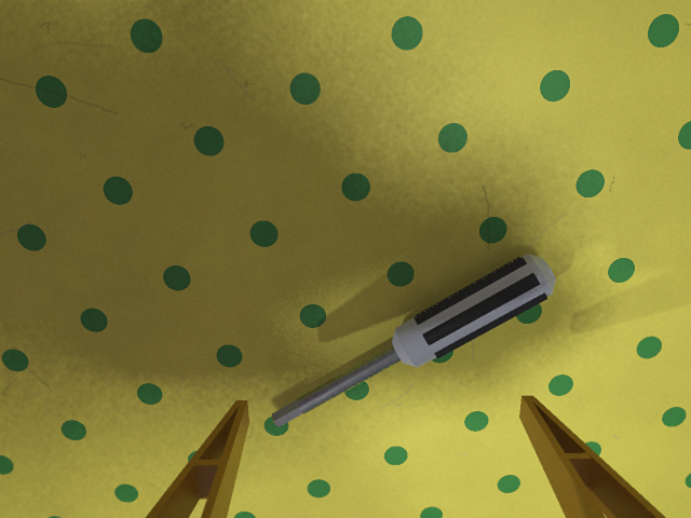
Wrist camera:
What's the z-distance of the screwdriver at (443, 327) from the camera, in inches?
6.3 in

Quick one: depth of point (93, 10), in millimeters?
141 mm

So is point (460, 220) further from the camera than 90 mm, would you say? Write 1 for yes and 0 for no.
1

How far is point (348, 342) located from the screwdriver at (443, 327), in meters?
0.033 m

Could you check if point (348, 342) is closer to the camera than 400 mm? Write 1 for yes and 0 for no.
1

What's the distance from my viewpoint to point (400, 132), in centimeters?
15.3 cm

